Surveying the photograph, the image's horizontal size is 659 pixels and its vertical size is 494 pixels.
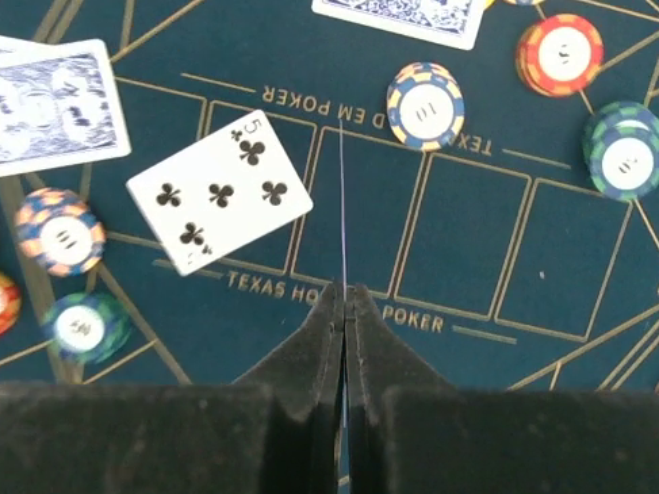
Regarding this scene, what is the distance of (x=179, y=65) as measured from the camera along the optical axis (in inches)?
11.39

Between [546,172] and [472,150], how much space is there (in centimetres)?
4.4

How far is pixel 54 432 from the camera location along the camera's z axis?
3.3cm

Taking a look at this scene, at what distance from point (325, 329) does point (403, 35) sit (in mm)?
221

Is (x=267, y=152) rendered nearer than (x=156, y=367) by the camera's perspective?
Yes

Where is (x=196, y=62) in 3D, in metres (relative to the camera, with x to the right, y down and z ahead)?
(-0.072, -0.101, 0.289)

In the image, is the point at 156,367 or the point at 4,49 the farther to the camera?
the point at 156,367

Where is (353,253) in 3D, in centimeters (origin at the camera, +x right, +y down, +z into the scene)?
(1.4, 0.4, 31.3)

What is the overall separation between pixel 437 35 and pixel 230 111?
12.0cm

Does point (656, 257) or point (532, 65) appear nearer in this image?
point (532, 65)

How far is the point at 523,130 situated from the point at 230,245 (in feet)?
0.590

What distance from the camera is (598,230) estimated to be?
304mm

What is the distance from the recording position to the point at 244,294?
1.053 ft

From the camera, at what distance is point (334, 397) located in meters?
0.077

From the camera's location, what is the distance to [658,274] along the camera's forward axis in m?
0.309

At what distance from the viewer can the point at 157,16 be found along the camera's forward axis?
0.929ft

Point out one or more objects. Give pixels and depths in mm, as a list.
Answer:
- blue-yellow chip [425,104]: 274 mm

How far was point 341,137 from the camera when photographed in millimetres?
296
